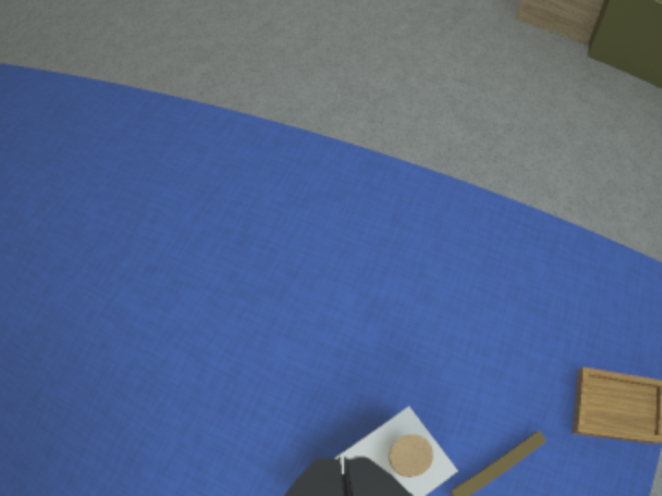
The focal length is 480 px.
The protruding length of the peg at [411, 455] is 0.7 inches.
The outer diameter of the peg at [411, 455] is 1.6 inches.
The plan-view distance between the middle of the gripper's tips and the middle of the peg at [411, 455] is 2.4 inches.
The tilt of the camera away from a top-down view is 29 deg.
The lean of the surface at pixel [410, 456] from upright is 90 deg.
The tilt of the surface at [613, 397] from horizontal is 0 deg.
